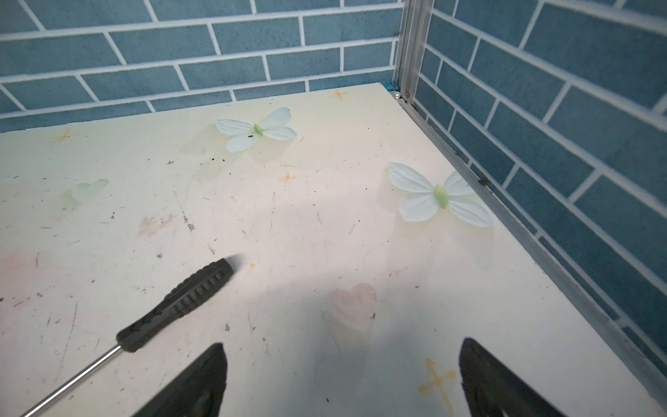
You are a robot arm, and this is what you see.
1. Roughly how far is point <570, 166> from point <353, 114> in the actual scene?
24.9 centimeters
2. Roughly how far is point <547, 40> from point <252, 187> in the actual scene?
31.2 centimeters
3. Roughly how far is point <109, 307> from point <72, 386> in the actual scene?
4.6 centimeters
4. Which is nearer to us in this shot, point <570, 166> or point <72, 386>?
point <72, 386>
